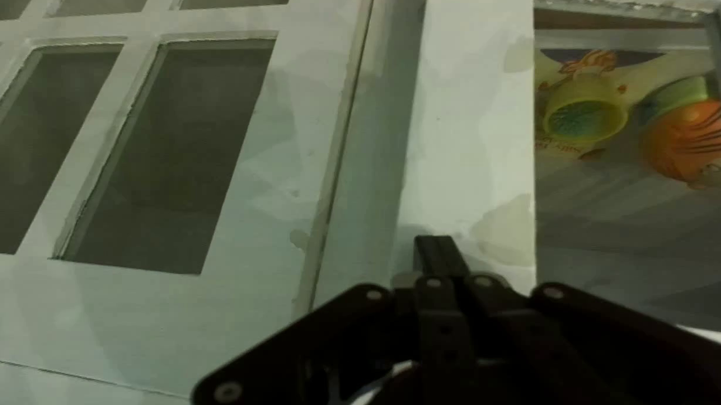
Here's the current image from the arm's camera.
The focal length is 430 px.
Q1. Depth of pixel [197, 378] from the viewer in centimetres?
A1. 21.0 cm

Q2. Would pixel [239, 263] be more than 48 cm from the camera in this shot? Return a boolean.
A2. false

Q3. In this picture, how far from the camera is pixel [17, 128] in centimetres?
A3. 34.3 cm

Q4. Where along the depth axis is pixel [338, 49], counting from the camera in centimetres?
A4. 29.5 cm

